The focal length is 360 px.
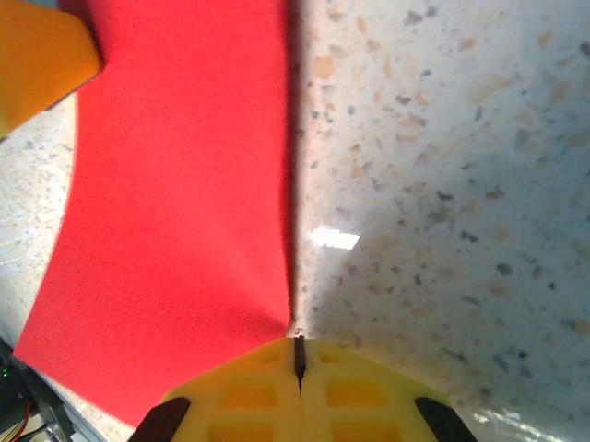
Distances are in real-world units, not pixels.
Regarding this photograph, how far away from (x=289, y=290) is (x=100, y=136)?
0.086 m

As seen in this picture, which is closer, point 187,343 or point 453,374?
point 453,374

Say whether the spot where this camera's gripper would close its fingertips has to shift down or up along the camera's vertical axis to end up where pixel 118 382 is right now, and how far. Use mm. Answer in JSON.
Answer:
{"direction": "down", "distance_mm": 50}

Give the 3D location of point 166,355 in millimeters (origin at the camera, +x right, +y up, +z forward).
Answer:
(-53, -54, 147)

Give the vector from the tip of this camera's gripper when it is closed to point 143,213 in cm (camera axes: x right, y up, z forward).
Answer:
(-5.4, 3.9, 3.1)

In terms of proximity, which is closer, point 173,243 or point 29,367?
point 173,243

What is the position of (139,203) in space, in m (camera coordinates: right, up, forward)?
(-0.054, 0.007, 0.123)

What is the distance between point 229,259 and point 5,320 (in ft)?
1.433

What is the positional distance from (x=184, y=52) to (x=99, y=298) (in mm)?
132

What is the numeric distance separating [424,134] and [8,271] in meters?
0.354

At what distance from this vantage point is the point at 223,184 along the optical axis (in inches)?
3.72

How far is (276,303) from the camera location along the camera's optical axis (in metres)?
0.097

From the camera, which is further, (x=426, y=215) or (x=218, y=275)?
(x=218, y=275)

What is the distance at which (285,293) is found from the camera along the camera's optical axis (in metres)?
0.094

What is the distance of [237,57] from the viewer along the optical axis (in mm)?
78

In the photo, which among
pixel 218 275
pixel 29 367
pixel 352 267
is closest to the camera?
pixel 352 267

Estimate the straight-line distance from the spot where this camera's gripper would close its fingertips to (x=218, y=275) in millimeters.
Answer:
35

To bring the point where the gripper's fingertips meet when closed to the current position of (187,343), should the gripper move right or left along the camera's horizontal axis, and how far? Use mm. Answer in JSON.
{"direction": "left", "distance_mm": 42}

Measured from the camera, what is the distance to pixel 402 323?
7.8 cm

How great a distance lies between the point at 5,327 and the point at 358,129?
503mm

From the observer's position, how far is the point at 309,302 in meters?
0.093

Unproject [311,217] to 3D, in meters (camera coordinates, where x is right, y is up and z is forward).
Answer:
(0.003, 0.002, 0.082)

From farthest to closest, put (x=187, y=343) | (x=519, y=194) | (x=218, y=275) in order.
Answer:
(x=187, y=343) → (x=218, y=275) → (x=519, y=194)

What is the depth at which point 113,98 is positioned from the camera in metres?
0.112

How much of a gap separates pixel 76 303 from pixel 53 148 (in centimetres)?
8.3

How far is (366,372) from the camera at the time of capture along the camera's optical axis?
0.071m

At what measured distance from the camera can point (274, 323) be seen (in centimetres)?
10.1
